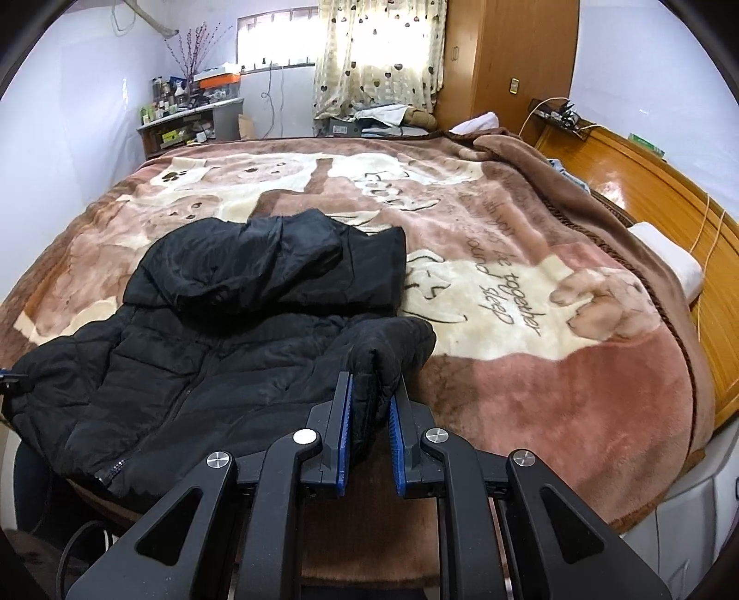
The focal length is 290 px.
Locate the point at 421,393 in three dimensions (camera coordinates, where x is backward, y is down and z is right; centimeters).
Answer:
(-34.1, 10.3, 6.7)

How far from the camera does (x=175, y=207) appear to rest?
26.01 inches

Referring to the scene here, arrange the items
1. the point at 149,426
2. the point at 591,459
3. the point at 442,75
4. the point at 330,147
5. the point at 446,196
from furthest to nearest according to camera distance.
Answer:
1. the point at 442,75
2. the point at 330,147
3. the point at 446,196
4. the point at 591,459
5. the point at 149,426

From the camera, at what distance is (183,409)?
0.230 meters

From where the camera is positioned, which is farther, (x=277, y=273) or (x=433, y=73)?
(x=433, y=73)

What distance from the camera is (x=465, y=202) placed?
2.386 feet

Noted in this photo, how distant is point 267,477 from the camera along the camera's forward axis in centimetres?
5.9

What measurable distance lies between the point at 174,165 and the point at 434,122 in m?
1.551

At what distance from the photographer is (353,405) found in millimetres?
97

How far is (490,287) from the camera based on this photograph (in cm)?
49.0

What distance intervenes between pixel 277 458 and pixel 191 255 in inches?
13.35

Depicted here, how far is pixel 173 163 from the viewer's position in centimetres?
91.6

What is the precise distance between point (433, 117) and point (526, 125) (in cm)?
70.2

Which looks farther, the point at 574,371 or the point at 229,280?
the point at 574,371

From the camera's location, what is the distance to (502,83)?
0.917 metres

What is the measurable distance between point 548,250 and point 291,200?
624 millimetres

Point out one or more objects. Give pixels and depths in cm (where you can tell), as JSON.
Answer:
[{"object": "cluttered desk", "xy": [194, 120], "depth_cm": 142.1}, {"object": "blanket", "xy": [531, 369], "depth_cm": 36.5}, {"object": "wooden headboard", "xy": [647, 185]}]

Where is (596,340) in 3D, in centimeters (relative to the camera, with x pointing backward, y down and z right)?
(-34.4, 4.9, 36.3)
